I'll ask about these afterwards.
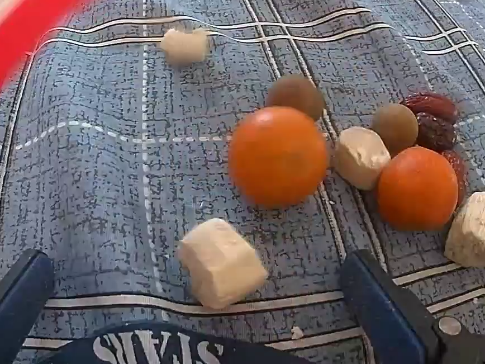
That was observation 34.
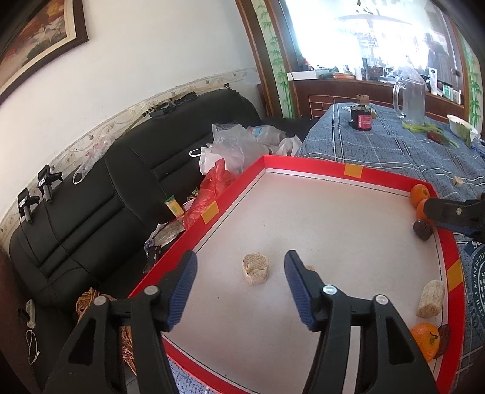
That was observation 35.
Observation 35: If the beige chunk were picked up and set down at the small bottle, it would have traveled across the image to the right.
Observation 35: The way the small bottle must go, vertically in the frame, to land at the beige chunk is down.
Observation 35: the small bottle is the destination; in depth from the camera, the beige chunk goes farther
